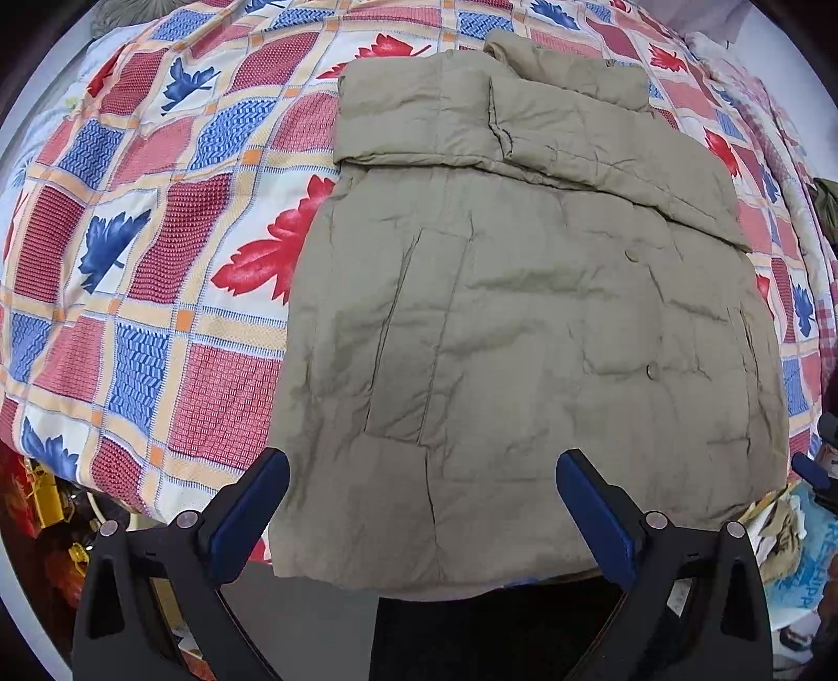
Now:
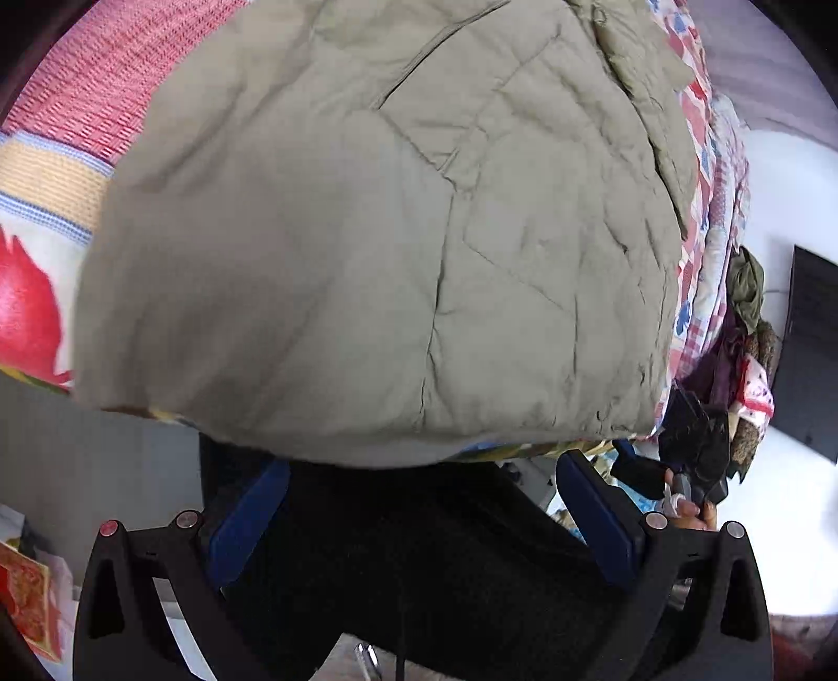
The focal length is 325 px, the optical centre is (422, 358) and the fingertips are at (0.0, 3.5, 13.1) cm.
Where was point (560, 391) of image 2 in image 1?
[569, 537]
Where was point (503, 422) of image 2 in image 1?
[511, 573]
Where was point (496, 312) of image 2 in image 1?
[479, 510]
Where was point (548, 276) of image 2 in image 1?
[527, 466]
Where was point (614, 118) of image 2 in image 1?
[561, 266]
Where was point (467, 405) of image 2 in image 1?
[474, 568]
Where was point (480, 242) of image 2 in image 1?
[455, 472]
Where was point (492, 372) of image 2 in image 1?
[488, 546]
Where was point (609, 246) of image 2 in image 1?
[607, 391]
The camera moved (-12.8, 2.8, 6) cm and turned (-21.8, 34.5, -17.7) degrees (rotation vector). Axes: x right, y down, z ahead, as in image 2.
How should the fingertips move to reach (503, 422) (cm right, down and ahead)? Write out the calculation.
In image 1: (511, 573)
Lens distortion: significant, but it mostly cancels in the depth
Corrected for the turn = (511, 573) rotated by (21.8, -34.5, 17.7) degrees = (264, 418)
Shift in x = 264 - 503 = -239 px
Pixels from centre = 264 - 422 = -158 px
Depth = (focal length * move right - pixels from centre * move ahead) / shift = (325 * (-12.8) - (-158) * 6) / (-239) = (-4160 - (-948)) / (-239) = -3212 / (-239) = 13.4 cm
Right of the camera: about 3.5 cm
Down from the camera: about 2.7 cm
Offset = (right, down, depth) - fingertips = (3.5, 2.7, 13.4) - (0.0, 3.5, 13.1) = (3.5, -0.8, 0.3) cm
Between the fingers? maybe
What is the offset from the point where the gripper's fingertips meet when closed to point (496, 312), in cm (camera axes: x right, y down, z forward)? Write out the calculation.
In image 1: (479, 510)
Lens distortion: small
Corrected for the turn = (479, 510) rotated by (21.8, -34.5, 17.7) degrees = (246, 362)
Shift in x = 246 - 496 = -250 px
Pixels from centre = 246 - 422 = -176 px
Depth = (focal length * move right - pixels from centre * move ahead) / shift = (325 * (-12.8) - (-176) * 6) / (-250) = (-4160 - (-1056)) / (-250) = -3104 / (-250) = 12.4 cm
Right of the camera = (x - centre x) * depth / focal length = (496 - 422) * 12.4 / 325 = 2.8 cm
Down from the camera = (y - centre y) * depth / focal length = (312 - 358) * 12.4 / 325 = -1.8 cm
Offset = (right, down, depth) - fingertips = (2.8, -1.8, 12.4) - (0.0, 3.5, 13.1) = (2.8, -5.3, -0.7) cm
Between the fingers? no
